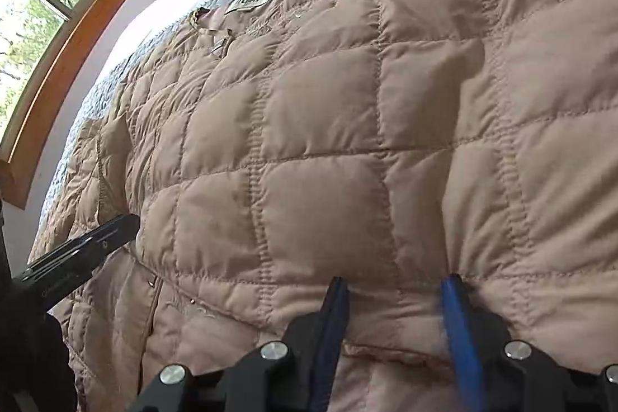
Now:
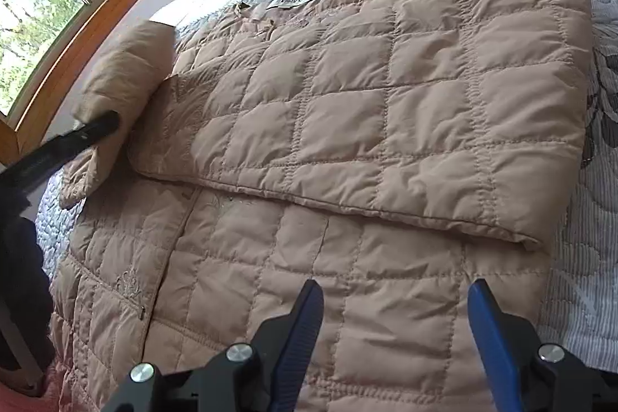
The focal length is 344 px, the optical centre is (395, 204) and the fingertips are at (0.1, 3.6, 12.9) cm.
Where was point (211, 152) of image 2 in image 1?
[160, 243]
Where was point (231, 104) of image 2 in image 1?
[172, 170]
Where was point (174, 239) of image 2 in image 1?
[144, 339]
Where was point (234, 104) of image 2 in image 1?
[174, 169]
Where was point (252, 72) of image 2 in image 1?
[189, 118]
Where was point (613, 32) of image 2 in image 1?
out of view
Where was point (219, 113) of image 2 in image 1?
[164, 183]
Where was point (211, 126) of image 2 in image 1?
[159, 202]
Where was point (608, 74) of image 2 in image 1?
out of view
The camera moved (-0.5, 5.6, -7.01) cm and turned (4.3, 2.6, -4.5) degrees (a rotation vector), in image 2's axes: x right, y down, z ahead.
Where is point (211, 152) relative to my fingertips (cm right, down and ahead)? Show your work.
Match in image 1: (160, 243)
Lens distortion: too large to triangulate
Depth ≈ 21.5 cm
Right of the camera ≈ -13.0 cm
Down from the camera ≈ -3.7 cm
Offset = (right, down, depth) − fingertips = (-13.0, -3.7, 21.5) − (0.1, 3.6, 12.9) = (-13.1, -7.3, 8.6) cm
Between the fingers? no
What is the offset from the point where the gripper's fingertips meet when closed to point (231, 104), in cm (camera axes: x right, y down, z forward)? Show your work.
Match in image 1: (172, 170)
Lens distortion: too large to triangulate
Depth ≈ 22.6 cm
Right of the camera ≈ -12.1 cm
Down from the camera ≈ -7.4 cm
Offset = (right, down, depth) − fingertips = (-12.1, -7.4, 22.6) − (0.1, 3.6, 12.9) = (-12.2, -11.0, 9.7) cm
Between the fingers? no
